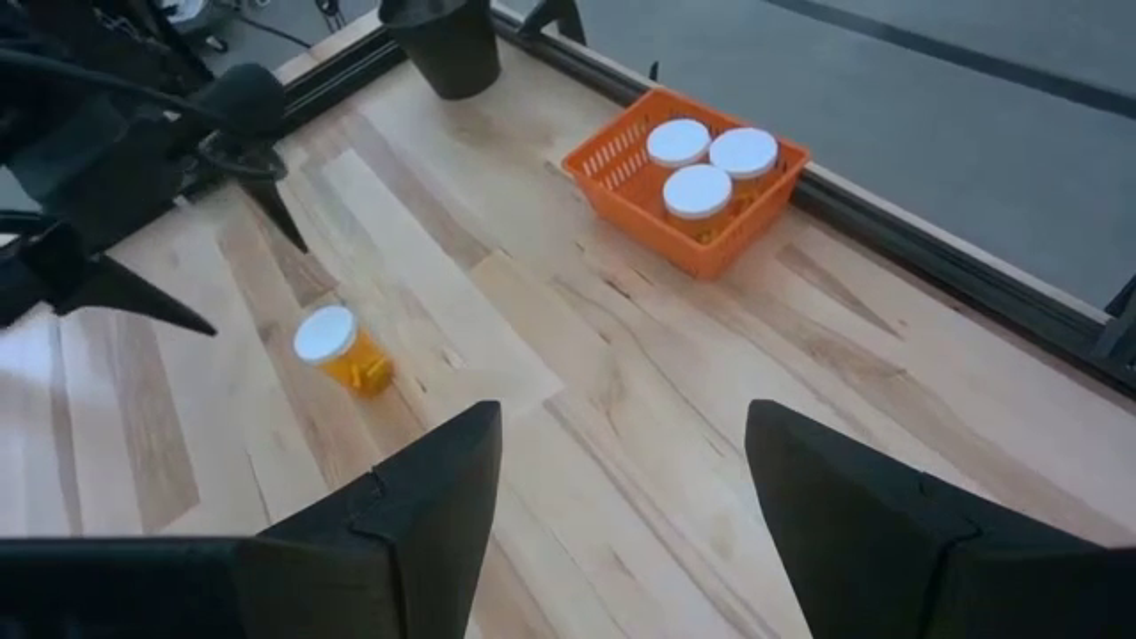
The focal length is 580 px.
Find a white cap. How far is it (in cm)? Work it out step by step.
Location: (742, 149)
Edges: (709, 153), (776, 153)
Size in the image = 776 - 709 = 67 px
True size ≈ 4.4 cm
Distance from the camera = focal length × true size / size in the image = 580 × 4.4 / 67 = 38.1 cm
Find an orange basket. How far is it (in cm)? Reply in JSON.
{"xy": [600, 167], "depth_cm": 47.3}
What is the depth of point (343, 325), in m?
0.400
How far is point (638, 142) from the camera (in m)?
0.483
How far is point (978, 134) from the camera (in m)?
1.499
